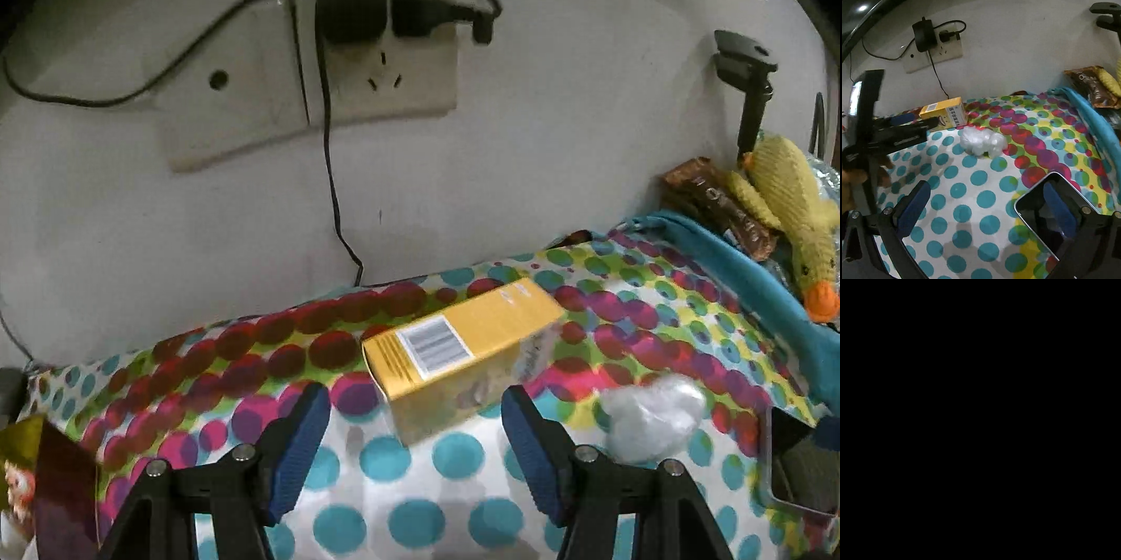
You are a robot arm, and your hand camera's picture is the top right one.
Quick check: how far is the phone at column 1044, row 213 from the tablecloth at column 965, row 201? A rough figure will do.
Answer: About 10 cm, straight-line.
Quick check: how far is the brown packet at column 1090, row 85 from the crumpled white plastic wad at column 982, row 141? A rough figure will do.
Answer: About 22 cm, straight-line.
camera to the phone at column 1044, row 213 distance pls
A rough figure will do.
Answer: Estimated at 13 cm.
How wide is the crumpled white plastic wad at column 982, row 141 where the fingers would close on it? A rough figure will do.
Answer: Probably around 4 cm.
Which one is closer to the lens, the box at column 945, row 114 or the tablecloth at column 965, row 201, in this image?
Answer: The tablecloth is the nearer one.
